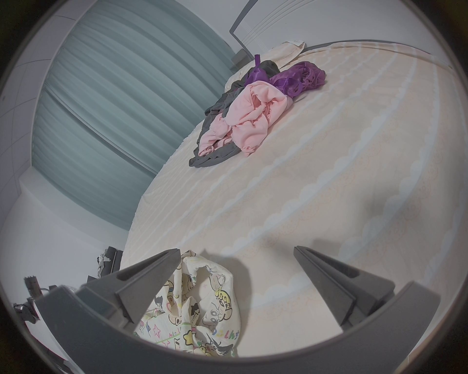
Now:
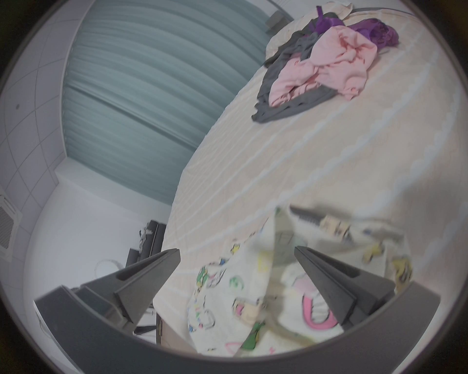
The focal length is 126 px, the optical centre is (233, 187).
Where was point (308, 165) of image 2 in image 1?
[206, 212]
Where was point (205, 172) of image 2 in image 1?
[155, 204]
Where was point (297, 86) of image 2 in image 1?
[219, 140]
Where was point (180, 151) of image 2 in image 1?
[140, 177]
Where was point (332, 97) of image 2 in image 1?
[238, 152]
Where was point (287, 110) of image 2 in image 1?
[209, 160]
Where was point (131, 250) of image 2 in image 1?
[89, 277]
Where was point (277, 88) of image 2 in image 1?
[204, 142]
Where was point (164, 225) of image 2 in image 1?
[121, 252]
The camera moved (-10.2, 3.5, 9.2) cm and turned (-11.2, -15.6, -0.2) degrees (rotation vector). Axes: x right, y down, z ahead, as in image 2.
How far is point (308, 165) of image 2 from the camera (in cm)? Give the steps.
In image 1: (206, 212)
Lens distortion: too large to triangulate
Depth by eye ≈ 17.9 cm
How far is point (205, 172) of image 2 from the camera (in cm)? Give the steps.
In image 1: (155, 204)
Lens distortion: too large to triangulate
Depth by eye ≈ 63.2 cm
